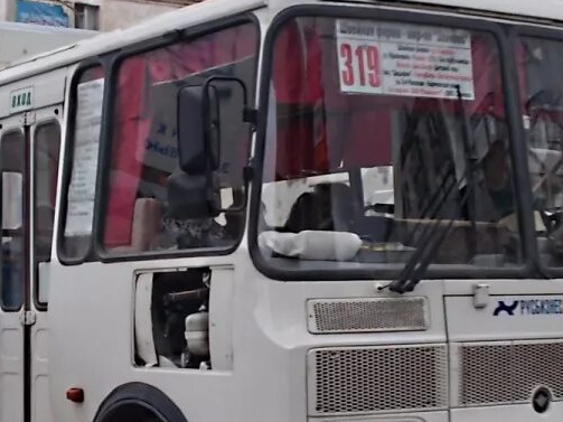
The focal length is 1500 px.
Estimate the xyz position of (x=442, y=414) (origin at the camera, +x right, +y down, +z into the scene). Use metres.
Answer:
(0.66, 0.83, 6.13)

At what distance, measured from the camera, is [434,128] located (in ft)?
21.1

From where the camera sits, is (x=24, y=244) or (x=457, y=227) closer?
(x=457, y=227)

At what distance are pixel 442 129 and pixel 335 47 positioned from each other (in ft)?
1.94

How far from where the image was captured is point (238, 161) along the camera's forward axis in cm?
622

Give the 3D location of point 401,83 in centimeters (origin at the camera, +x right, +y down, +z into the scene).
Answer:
(50, -54, 637)

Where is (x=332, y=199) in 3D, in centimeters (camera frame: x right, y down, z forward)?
(21, -5, 616)

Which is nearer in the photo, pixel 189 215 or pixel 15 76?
pixel 189 215

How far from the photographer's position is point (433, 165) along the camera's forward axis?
6.39m

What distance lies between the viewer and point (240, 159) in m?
6.21

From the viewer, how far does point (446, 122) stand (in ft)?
21.2

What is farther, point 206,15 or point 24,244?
point 24,244

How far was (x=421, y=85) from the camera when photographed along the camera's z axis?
21.1ft

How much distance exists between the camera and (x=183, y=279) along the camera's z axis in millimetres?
6556

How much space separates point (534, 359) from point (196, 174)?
1.64m

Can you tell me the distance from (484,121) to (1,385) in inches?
122

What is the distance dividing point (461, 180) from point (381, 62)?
0.62m

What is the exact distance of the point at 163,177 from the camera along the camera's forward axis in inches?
267

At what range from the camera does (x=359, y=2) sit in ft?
21.0

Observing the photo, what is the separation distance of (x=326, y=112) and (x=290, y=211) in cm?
44

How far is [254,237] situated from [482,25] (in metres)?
1.48
